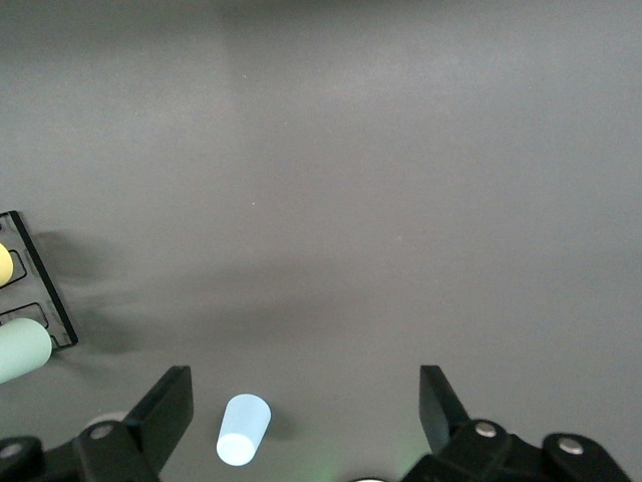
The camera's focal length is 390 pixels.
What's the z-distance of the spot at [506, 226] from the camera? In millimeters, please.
555
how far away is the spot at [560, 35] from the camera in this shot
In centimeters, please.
49.0
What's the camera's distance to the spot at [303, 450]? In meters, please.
0.666
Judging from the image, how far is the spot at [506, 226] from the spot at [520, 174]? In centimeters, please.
7.5
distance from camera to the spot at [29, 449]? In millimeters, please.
99
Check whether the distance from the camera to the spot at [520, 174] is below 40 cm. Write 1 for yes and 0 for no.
0
